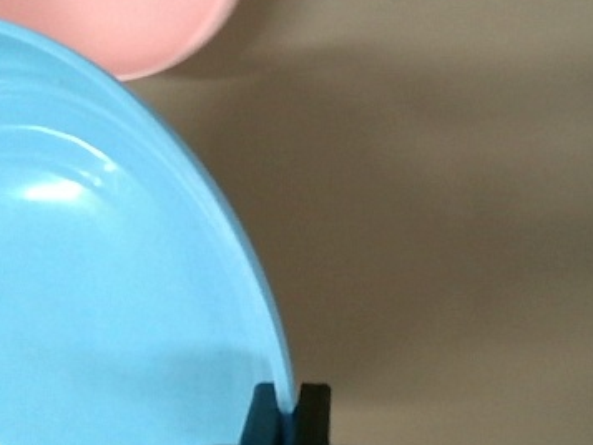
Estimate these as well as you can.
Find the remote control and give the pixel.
There isn't a remote control in this view.
How much distance separates the camera from the point at (161, 256)?
The point at (161, 256) sits about 6.3 inches away.
I want to know how far the point at (502, 308) is from the camera.
Around 14.3 inches.
At which pixel can you see the blue plate, and how far away, in inches?
(19, 303), 7.0 inches
